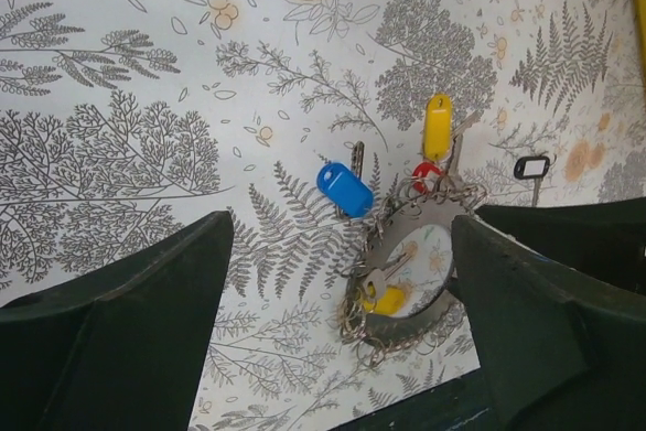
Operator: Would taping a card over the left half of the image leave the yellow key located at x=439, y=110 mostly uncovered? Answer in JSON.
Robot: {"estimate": "yes"}
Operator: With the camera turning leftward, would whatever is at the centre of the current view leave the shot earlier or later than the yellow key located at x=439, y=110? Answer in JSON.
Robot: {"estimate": "later"}
